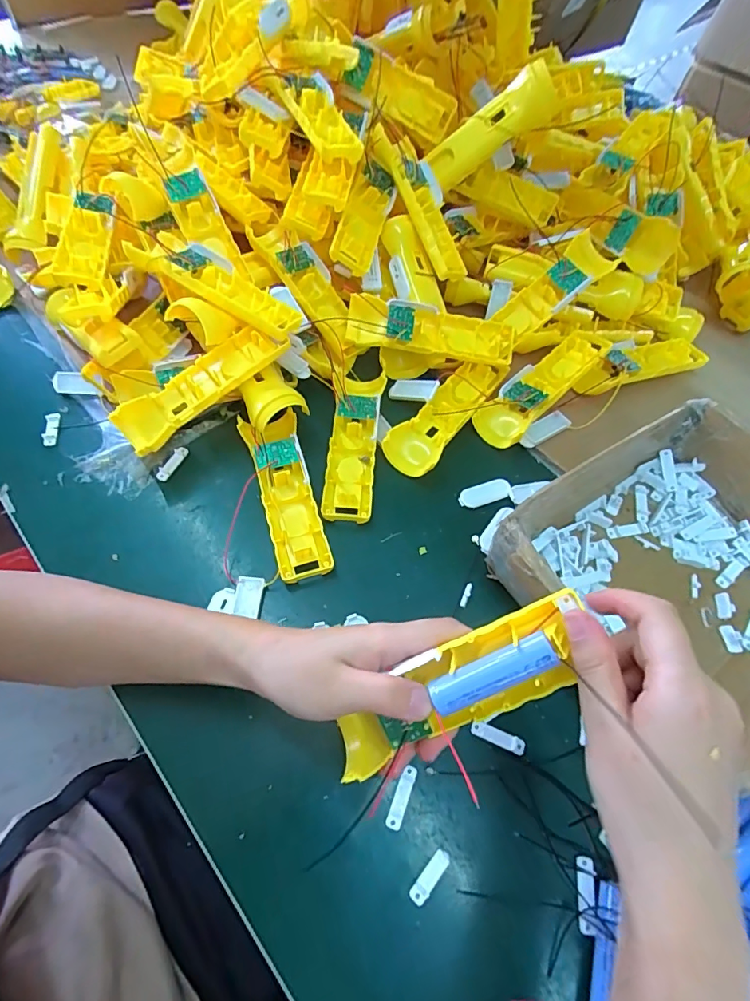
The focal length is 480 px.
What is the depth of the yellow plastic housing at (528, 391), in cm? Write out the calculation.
Edge pixels: (482, 439), (586, 339)
True span ≈ 14.5 cm
Span in the image = √((586 - 482)² + (439 - 339)²) = 144 px
Depth = focal length · true span / span in the image = 480 · 14.5 / 144 = 48.3 cm
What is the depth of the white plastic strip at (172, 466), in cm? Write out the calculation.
Edge pixels: (185, 447), (157, 481)
True span ≈ 4.0 cm
Span in the image = √((185 - 157)² + (481 - 447)²) = 44 px
Depth = focal length · true span / span in the image = 480 · 4.0 / 44 = 43.6 cm
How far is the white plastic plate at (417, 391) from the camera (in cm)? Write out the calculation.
Edge pixels: (389, 389), (435, 391)
True span ≈ 4.6 cm
Span in the image = √((435 - 389)² + (391 - 389)²) = 46 px
Depth = focal length · true span / span in the image = 480 · 4.6 / 46 = 48.0 cm
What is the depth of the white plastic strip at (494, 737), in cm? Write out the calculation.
Edge pixels: (471, 725), (525, 750)
True span ≈ 4.1 cm
Span in the image = √((525 - 471)² + (750 - 725)²) = 60 px
Depth = focal length · true span / span in the image = 480 · 4.1 / 60 = 32.8 cm
